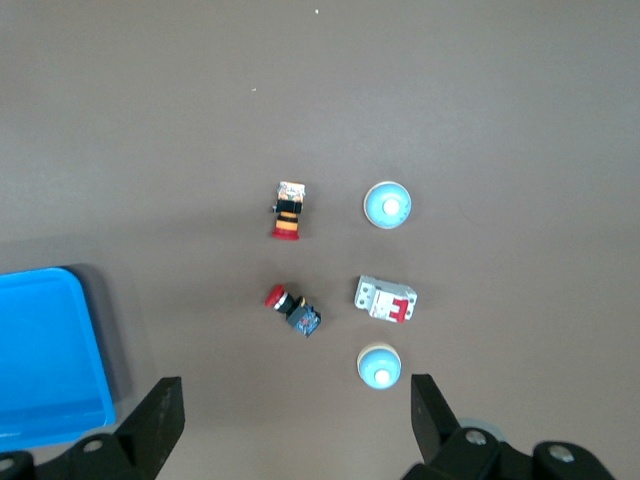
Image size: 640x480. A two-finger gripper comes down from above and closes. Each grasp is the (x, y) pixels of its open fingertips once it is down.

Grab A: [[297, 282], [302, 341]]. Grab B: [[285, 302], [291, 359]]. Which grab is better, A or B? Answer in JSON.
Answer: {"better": "A", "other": "finger_hits_object"}

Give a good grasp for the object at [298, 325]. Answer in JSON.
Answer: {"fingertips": [[282, 321], [308, 291]]}

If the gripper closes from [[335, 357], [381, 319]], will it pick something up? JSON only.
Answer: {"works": false, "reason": "misses"}

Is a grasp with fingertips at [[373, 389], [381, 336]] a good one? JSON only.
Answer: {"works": true}

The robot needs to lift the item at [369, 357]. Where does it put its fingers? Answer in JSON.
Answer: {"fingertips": [[352, 370], [405, 356]]}

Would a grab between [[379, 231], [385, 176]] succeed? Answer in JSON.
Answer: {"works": true}

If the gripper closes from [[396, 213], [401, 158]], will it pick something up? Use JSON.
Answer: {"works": false, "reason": "finger_hits_object"}

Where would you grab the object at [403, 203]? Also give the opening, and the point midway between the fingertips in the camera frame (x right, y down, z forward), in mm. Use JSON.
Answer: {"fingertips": [[372, 231], [399, 176]], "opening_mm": 82, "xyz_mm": [87, -51, 529]}

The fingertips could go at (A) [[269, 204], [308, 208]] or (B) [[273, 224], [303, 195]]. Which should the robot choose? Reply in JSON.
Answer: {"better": "A", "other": "too_narrow"}

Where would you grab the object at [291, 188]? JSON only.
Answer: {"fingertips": [[268, 207], [308, 212]]}

